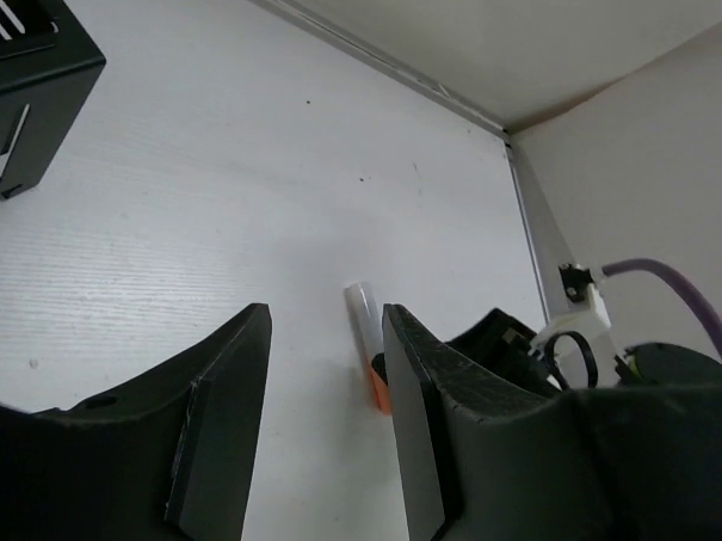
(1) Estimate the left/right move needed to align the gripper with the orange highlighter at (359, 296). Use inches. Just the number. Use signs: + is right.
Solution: 0.8
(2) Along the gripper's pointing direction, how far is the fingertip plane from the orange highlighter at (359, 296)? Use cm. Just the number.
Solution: 16.4
